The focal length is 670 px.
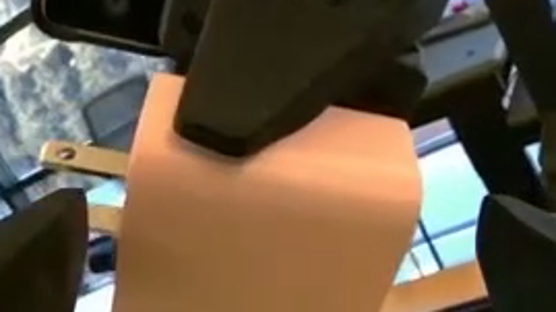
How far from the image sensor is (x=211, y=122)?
0.094 metres

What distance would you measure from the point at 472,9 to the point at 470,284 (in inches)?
23.29

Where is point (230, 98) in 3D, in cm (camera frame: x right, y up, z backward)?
(-0.7, 0.9, -9.8)

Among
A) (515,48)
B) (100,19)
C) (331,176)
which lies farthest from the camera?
(515,48)

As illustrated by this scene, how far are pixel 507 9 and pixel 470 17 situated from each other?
0.636 meters

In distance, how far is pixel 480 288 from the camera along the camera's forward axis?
0.718 metres

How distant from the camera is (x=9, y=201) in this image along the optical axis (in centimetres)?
406.7

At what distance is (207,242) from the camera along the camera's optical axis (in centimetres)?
10.1

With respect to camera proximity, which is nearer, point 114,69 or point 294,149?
point 294,149

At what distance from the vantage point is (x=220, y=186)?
9.5 centimetres

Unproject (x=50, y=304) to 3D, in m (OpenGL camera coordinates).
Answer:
(-0.031, -0.020, -0.090)

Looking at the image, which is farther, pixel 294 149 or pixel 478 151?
pixel 478 151

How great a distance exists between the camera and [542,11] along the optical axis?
0.517 meters

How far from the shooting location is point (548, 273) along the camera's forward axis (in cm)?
9.0

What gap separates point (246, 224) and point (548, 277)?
40mm

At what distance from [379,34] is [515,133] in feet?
2.917

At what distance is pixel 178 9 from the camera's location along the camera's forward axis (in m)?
0.187

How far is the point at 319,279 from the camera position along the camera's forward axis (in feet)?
0.344

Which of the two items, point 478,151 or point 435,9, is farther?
point 478,151

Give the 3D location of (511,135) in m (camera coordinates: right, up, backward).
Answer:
(0.319, 0.031, -0.955)

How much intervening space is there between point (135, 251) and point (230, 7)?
0.043 metres

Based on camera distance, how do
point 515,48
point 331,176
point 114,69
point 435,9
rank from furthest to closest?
point 114,69
point 515,48
point 435,9
point 331,176

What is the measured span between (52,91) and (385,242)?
12.853 ft
